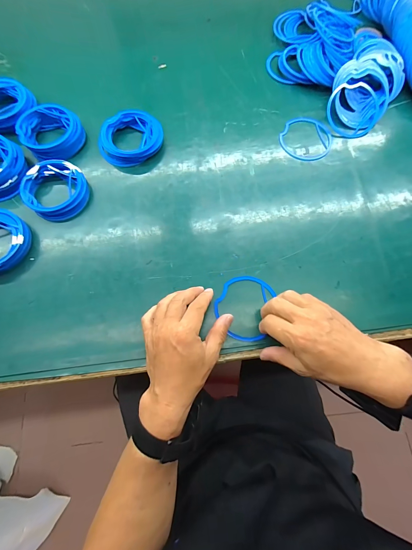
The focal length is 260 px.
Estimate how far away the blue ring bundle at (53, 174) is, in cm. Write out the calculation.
Edge pixels: (19, 190), (90, 190)
True size ≈ 11.7 cm
Apparent size = 90 − 19 = 71 px
Depth = focal length × true size / apparent size = 260 × 11.7 / 71 = 42.8 cm
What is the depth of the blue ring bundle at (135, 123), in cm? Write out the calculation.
Edge pixels: (98, 138), (163, 138)
True size ≈ 11.4 cm
Apparent size = 163 − 98 = 65 px
Depth = focal length × true size / apparent size = 260 × 11.4 / 65 = 45.6 cm
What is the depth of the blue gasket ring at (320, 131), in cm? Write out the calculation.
Edge pixels: (278, 138), (333, 138)
True size ≈ 9.9 cm
Apparent size = 333 − 278 = 55 px
Depth = focal length × true size / apparent size = 260 × 9.9 / 55 = 46.8 cm
